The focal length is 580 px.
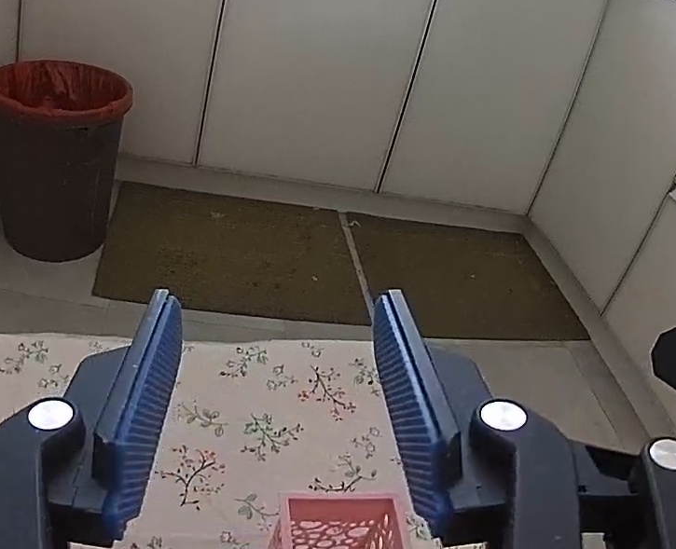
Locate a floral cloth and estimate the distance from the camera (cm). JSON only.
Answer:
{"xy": [0, 376], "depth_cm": 43.2}

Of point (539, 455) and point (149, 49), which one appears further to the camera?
point (149, 49)

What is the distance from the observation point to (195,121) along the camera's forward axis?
1100mm

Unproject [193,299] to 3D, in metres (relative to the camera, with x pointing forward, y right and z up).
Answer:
(0.972, -0.246, -0.047)

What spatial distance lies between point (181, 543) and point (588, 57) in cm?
121.3

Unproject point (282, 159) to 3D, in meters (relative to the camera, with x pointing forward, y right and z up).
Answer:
(1.188, -0.117, 0.240)

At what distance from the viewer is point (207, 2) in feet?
3.110

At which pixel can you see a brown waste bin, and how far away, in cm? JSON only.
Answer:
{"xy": [53, 158], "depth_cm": 80.4}

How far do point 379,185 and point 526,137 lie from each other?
0.359 metres

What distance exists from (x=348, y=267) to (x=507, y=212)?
1.545ft

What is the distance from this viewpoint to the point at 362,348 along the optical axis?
1.901 feet

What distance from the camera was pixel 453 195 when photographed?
1317 millimetres

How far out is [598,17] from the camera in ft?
3.538

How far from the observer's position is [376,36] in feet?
3.423

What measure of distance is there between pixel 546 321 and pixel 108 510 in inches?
48.08

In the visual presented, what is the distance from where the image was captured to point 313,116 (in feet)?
3.721

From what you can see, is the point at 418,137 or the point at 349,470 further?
the point at 418,137

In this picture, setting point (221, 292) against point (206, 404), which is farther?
point (221, 292)

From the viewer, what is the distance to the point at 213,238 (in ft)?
3.684
